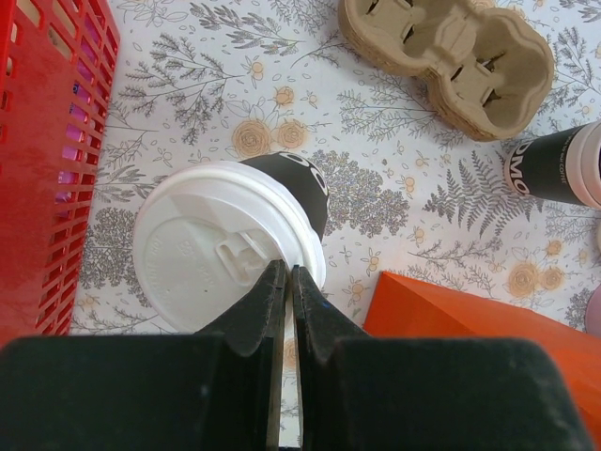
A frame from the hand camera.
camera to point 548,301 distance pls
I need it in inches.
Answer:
18.0 inches
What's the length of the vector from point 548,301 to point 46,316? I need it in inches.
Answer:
21.4 inches
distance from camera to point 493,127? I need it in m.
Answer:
0.346 metres
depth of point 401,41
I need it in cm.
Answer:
35.5 centimetres
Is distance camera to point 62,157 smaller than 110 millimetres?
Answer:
no
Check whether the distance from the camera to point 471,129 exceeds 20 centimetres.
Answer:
yes
